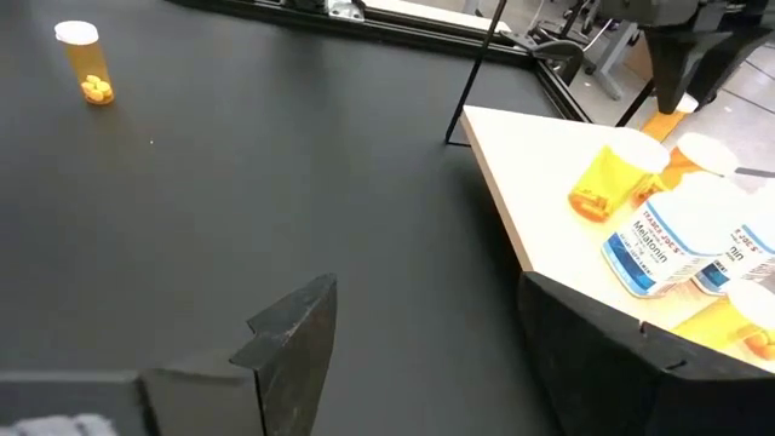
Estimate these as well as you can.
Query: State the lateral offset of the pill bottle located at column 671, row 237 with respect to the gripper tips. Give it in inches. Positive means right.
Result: 6.5
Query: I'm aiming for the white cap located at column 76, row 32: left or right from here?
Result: left
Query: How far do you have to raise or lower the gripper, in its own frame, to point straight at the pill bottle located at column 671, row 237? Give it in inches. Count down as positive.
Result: 1.6
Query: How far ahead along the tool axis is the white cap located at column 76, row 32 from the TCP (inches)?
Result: 9.6
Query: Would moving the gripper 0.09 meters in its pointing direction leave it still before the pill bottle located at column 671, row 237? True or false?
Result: True.
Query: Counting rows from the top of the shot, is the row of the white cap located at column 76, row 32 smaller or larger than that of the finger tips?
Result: Smaller.
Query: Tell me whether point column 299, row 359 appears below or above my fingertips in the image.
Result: Below.
